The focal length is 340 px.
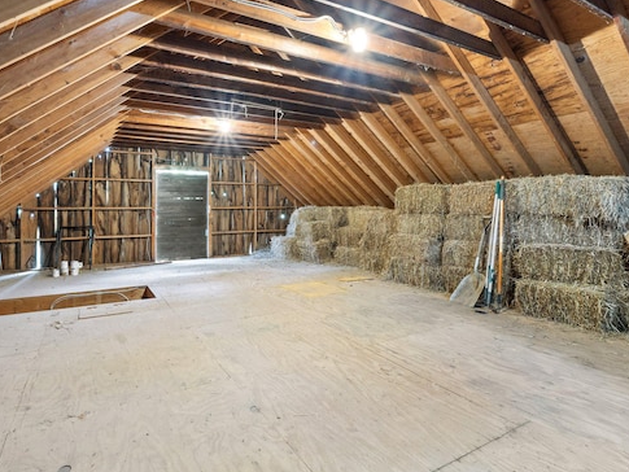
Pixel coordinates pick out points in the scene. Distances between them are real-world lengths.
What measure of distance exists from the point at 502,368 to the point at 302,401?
1510mm

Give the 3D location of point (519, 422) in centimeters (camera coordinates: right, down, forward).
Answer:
(107, 98, 194)

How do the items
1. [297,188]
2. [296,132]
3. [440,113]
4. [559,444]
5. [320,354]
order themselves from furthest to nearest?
[297,188], [296,132], [440,113], [320,354], [559,444]

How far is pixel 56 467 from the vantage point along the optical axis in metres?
1.41

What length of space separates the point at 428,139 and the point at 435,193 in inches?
32.7

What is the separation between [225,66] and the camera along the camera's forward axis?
393 centimetres

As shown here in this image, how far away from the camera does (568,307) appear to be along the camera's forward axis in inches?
145

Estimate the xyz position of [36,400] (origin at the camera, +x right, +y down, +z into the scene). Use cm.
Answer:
(-166, 98, 192)

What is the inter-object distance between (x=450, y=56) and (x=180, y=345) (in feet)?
12.9

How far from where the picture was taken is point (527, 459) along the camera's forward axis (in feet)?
5.41

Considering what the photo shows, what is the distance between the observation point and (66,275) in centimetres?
594

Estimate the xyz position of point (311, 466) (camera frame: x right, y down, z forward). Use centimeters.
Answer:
(-2, 101, 152)

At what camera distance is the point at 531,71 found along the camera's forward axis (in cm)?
370

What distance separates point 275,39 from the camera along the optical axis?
322cm

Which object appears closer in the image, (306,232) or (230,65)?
(230,65)

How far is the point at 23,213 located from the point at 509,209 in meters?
8.44

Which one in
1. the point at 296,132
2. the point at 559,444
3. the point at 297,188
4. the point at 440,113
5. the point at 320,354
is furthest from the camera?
the point at 297,188

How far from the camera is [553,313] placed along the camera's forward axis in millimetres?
3817

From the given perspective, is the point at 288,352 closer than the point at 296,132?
Yes

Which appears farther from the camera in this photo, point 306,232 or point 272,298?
point 306,232

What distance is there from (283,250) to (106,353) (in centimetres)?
562

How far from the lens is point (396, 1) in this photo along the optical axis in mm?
3401

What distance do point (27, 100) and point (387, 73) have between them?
3.42 meters
